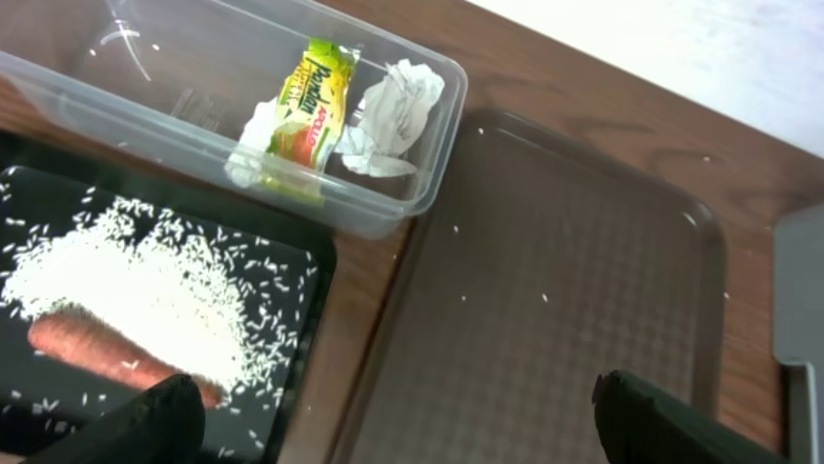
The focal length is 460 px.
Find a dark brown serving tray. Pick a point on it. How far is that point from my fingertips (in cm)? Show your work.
Where the fingertips would meet: pixel (390, 397), depth ≈ 9.5 cm
Dark brown serving tray: pixel (558, 289), depth ≈ 41.4 cm
Forward = object depth − fingertip depth = 41.4 − 9.5 = 31.9 cm
Right of the fingertips ≈ 14.6 cm
Down from the fingertips ≈ 1.6 cm
Straight-line distance = √(forward² + right² + down²) = √(31.9² + 14.6² + 1.6²) = 35.1 cm
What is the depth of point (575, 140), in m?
0.47
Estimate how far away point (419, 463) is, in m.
0.34
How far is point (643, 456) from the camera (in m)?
0.08
